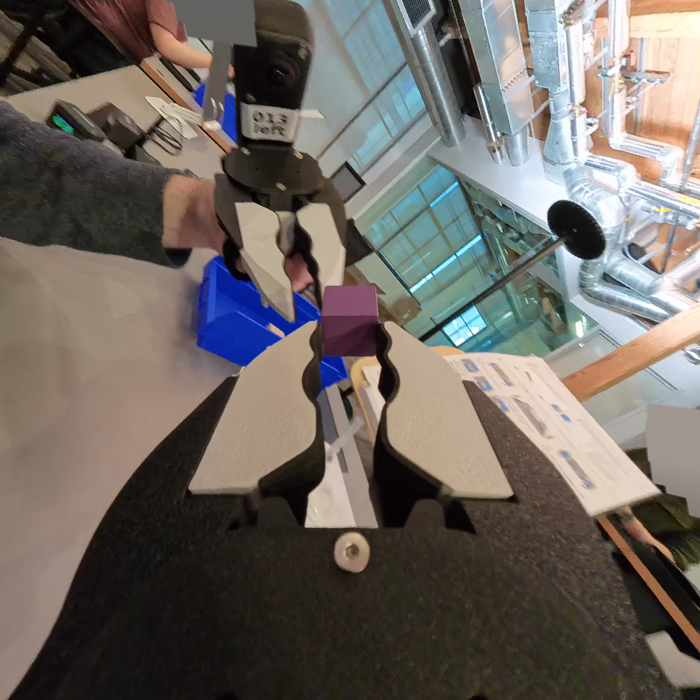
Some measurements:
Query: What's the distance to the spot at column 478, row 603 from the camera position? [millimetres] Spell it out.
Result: forty-four millimetres
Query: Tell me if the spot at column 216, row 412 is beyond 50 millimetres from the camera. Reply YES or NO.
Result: YES
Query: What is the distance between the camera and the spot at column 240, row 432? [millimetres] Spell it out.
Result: seventy-four millimetres
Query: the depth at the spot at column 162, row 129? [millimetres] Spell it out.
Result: one thousand forty millimetres
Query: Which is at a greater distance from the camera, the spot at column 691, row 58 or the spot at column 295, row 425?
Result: the spot at column 691, row 58
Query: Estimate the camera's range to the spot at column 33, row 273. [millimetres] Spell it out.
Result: three hundred thirty-three millimetres
